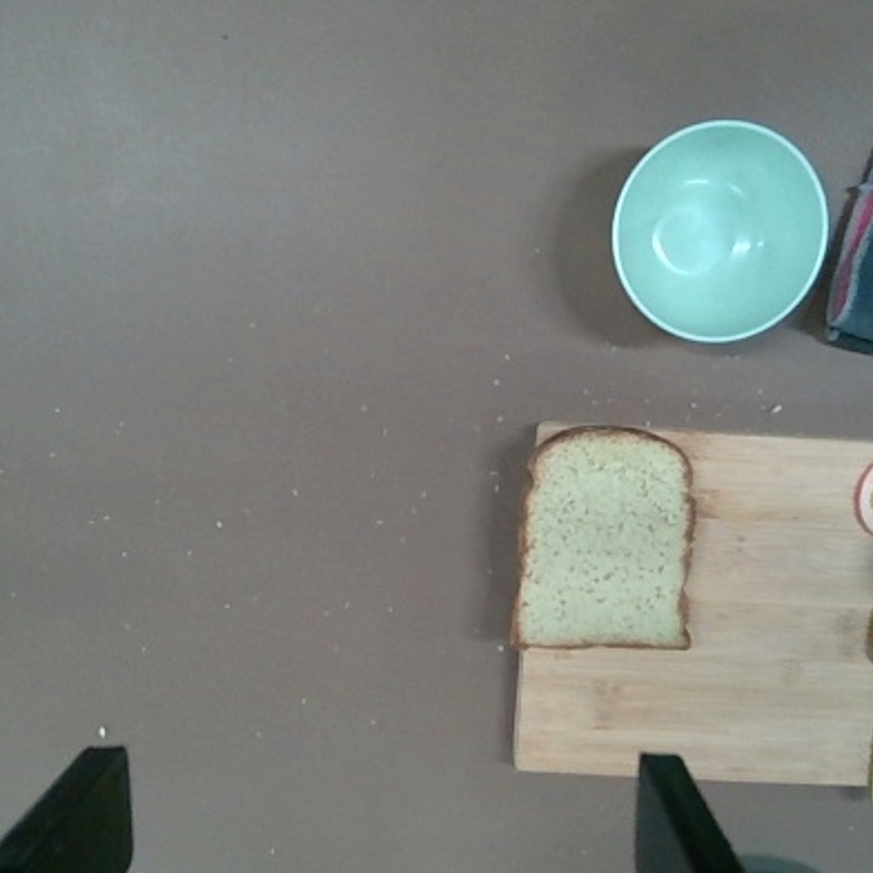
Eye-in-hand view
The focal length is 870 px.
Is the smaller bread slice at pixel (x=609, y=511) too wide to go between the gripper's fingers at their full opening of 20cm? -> no
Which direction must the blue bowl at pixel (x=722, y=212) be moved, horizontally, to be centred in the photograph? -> left
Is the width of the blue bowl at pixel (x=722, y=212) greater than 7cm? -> yes
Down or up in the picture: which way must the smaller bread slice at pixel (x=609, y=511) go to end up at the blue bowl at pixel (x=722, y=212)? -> up
